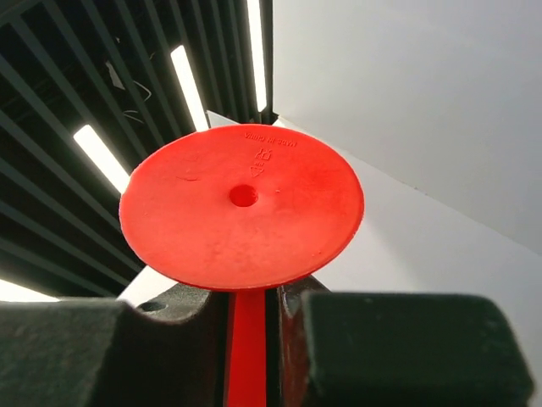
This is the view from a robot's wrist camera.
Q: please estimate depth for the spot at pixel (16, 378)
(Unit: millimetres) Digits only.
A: 29
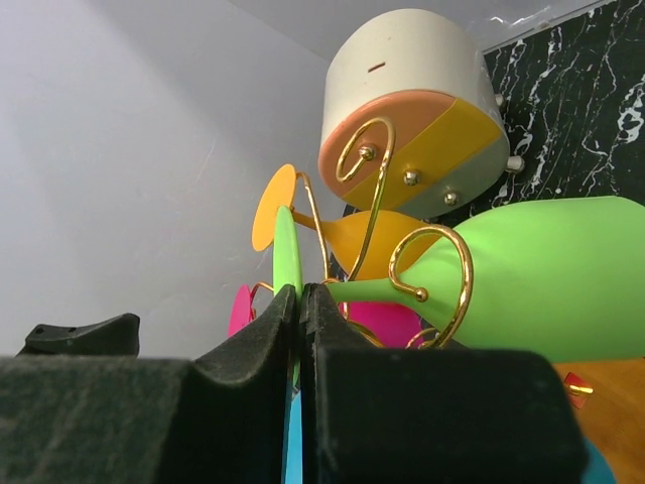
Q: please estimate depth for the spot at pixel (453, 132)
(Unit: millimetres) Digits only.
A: 458
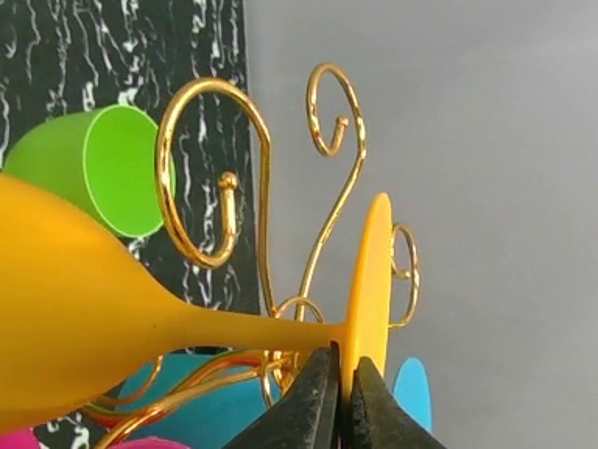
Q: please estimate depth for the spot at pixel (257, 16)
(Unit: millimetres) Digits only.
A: 898
